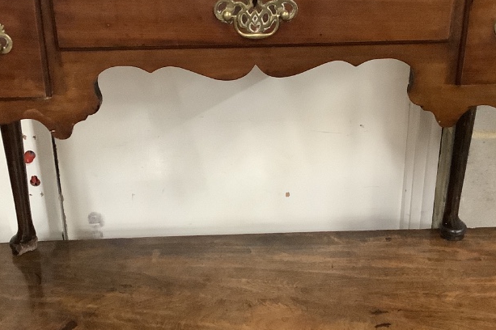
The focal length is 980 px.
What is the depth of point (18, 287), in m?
1.50
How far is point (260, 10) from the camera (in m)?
1.06
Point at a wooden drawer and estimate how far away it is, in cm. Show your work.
Pixel: (204, 29)
Edges: (55, 16), (452, 6)
Span in pixels = sqrt((452 - 55)**2 + (16 - 6)**2) = 397 px
Actual span ~ 43.1 cm
Depth = focal length * actual span / span in pixels = 980 * 43.1 / 397 = 106.4 cm
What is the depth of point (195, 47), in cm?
108.0
